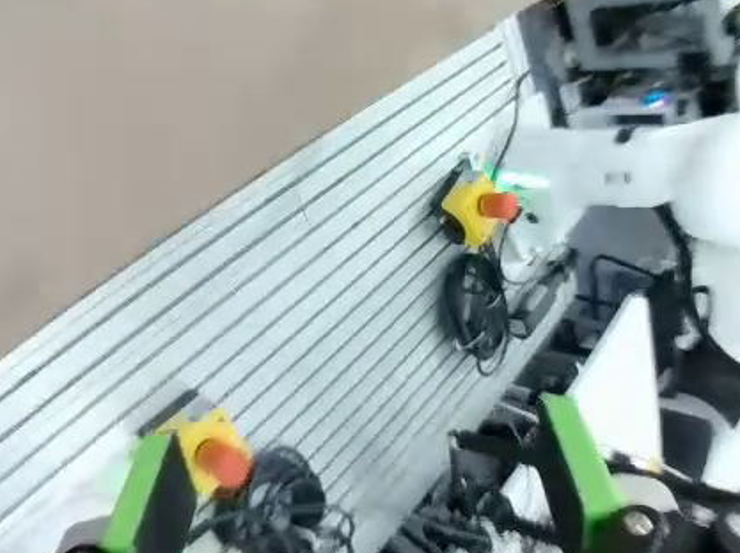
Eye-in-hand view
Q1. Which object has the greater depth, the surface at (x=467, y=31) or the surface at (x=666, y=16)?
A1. The surface at (x=666, y=16) is the farther one.

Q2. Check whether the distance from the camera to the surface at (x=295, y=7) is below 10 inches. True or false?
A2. false

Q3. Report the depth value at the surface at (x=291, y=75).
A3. Its depth is about 19.8 inches.

